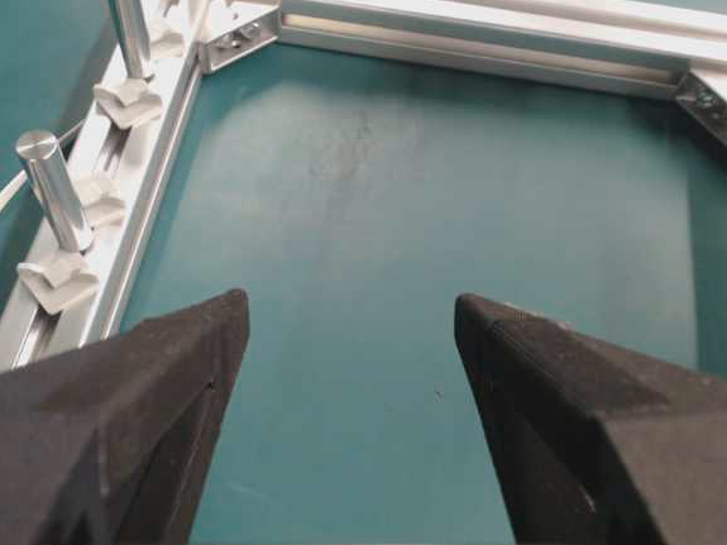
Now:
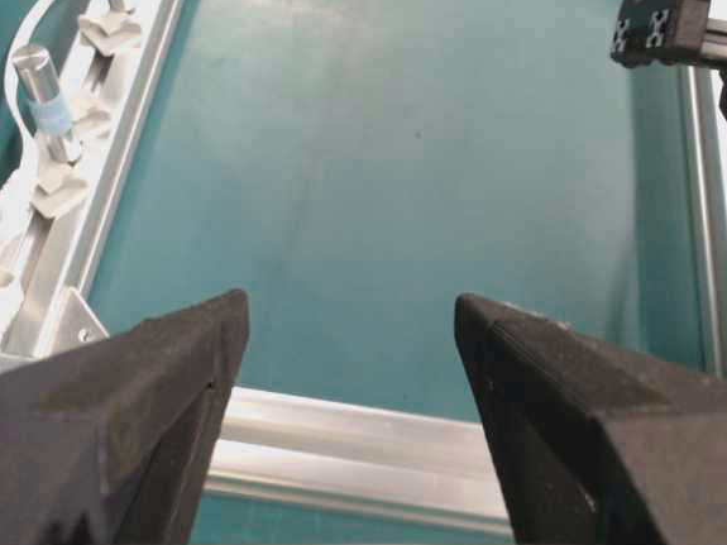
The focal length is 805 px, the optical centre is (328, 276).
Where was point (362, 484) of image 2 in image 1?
out of view
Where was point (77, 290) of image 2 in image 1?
out of view
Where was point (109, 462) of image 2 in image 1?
on the gripper
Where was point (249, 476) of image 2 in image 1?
out of view
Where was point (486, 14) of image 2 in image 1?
[521, 222]
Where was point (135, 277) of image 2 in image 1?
out of view
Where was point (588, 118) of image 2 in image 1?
hidden
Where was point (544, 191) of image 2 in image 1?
hidden
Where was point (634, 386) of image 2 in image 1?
on the gripper
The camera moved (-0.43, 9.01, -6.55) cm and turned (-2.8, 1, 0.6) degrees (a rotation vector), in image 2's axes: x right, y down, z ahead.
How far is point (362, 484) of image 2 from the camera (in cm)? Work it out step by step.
Match in image 1: out of view, so can't triangulate
Estimated depth ≈ 25.9 cm
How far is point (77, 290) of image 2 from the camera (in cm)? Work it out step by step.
Match in image 1: out of view, so can't triangulate
Estimated depth ≈ 29.2 cm
